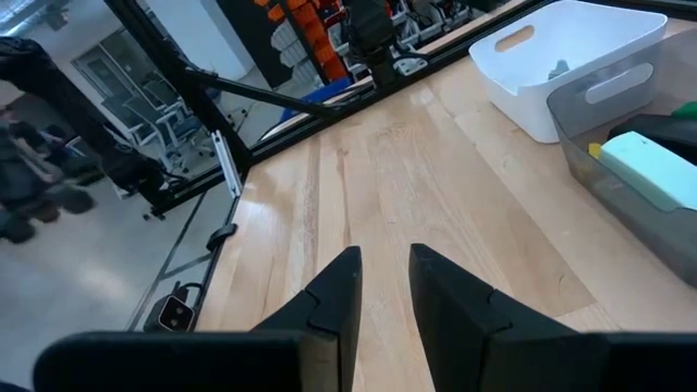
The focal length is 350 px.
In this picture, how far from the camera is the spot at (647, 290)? 239 mm
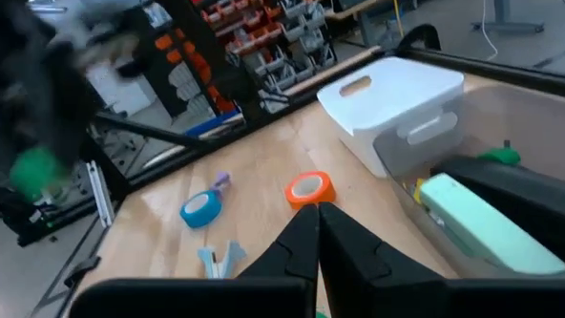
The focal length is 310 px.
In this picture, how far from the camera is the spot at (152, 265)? 447 mm
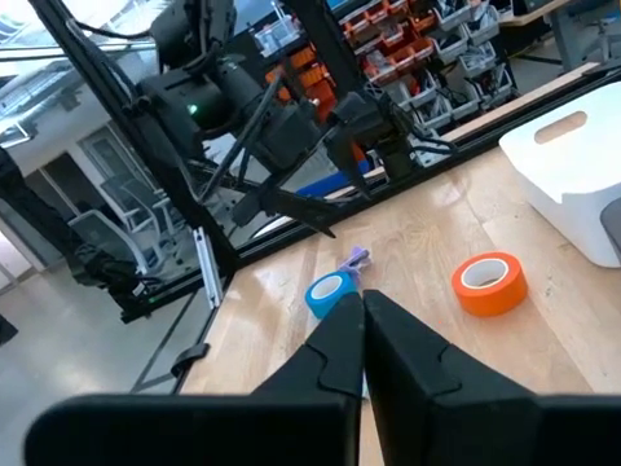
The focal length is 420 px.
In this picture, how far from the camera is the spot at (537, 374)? 291 mm
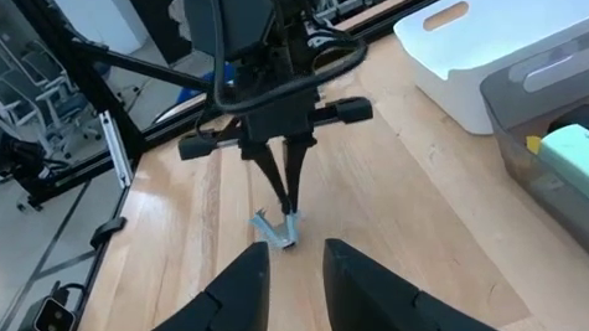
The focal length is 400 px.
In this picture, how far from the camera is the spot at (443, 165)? 407 mm
